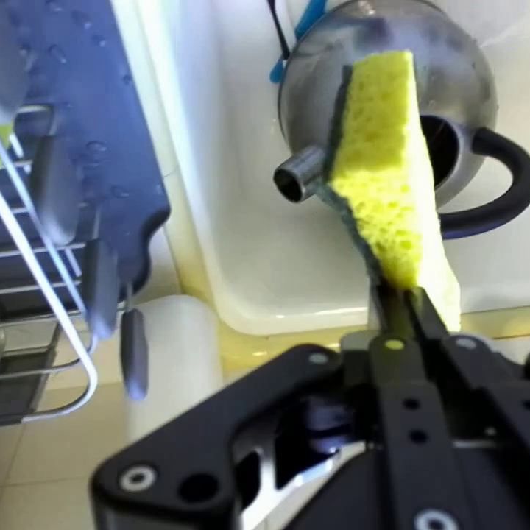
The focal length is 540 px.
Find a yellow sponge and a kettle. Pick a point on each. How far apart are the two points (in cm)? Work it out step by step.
Yellow sponge: pixel (381, 162), depth ≈ 13.7 cm
Kettle: pixel (324, 65), depth ≈ 44.8 cm
Gap in the image plane ≈ 14.0 cm
Depth gap = 44.8 - 13.7 = 31.1 cm
Distance = sqrt(gap in the image plane^2 + depth gap^2) = sqrt(14.0^2 + 31.1^2) = 34.1 cm
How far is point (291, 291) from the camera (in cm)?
52.1
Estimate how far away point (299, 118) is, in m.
0.462
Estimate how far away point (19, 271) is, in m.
0.363
